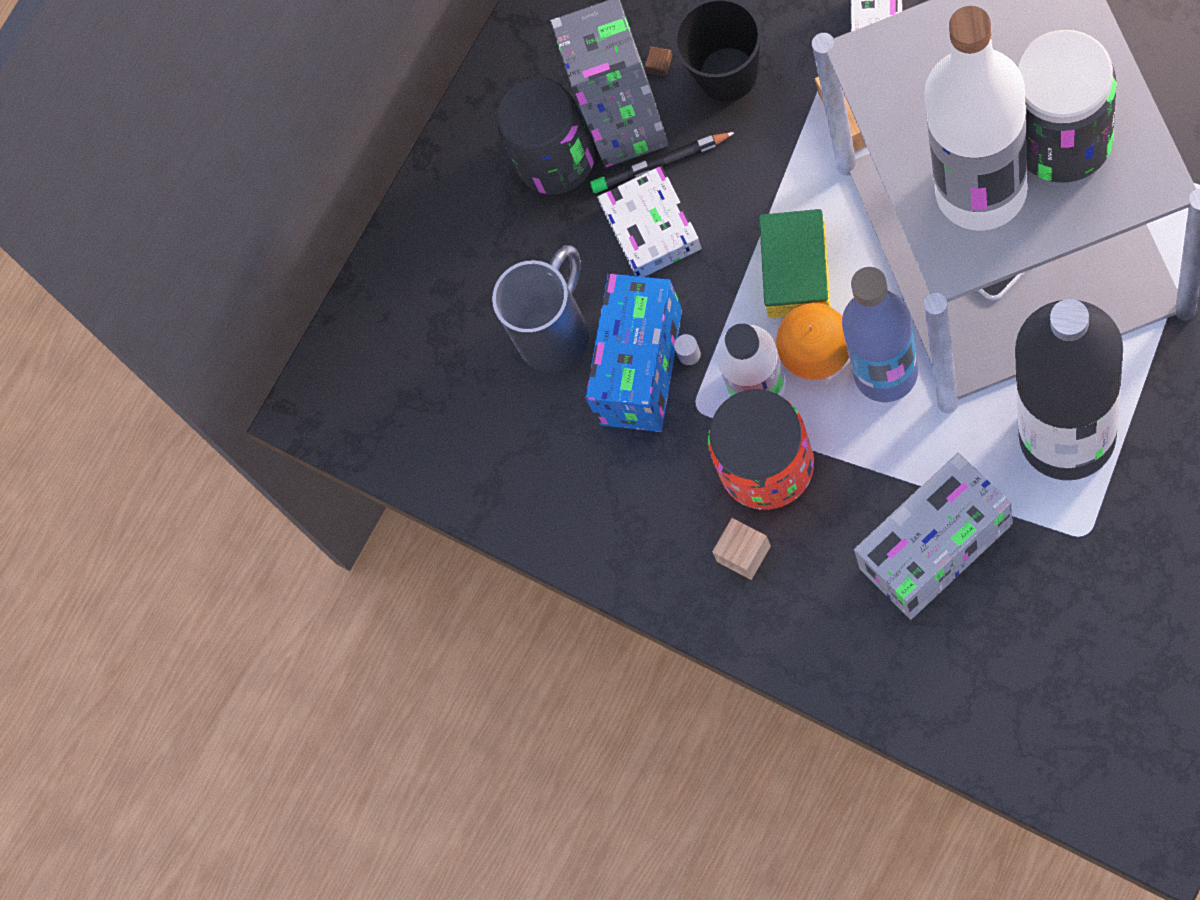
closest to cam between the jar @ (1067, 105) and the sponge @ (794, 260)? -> the jar
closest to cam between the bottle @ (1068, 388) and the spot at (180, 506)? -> the bottle @ (1068, 388)
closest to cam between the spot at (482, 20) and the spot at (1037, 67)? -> the spot at (1037, 67)
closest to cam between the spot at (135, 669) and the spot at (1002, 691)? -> the spot at (1002, 691)
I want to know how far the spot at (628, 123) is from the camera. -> roughly 2.39 metres
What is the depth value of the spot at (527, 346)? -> roughly 2.34 metres
